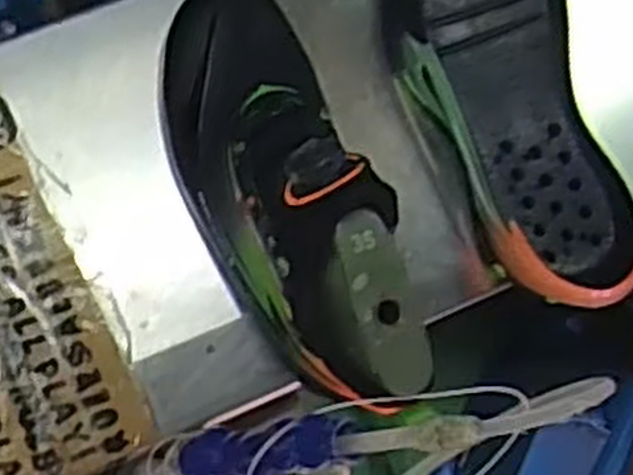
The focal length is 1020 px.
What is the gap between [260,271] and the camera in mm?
520

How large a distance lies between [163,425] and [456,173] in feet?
0.722

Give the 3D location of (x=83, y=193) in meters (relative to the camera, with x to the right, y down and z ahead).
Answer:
(-0.128, -0.024, 0.558)

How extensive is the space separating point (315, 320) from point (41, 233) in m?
0.166

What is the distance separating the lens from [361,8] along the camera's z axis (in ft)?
1.954

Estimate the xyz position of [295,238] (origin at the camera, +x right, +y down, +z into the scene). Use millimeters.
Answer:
(-10, 1, 480)

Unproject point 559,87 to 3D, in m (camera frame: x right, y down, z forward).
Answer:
(0.139, -0.085, 0.593)

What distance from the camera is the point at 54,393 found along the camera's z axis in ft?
1.767

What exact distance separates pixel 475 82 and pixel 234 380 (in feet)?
0.722

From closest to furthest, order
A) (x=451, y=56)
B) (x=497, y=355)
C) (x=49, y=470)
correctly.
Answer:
(x=49, y=470) < (x=451, y=56) < (x=497, y=355)

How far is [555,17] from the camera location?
59.5cm

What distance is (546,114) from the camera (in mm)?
593

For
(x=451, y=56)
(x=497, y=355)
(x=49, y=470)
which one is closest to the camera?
(x=49, y=470)

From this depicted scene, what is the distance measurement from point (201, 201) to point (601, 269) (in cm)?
22.7

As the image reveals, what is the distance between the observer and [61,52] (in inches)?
22.22

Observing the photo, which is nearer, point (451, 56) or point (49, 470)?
point (49, 470)

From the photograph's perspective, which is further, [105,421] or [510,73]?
[510,73]

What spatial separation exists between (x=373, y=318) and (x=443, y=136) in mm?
173

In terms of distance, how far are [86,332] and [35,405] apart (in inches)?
1.86

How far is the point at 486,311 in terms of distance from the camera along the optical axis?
124.3cm

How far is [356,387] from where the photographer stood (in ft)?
1.591

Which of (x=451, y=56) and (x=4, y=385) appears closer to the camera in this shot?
(x=4, y=385)

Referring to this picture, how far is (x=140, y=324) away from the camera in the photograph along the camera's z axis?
0.555 m
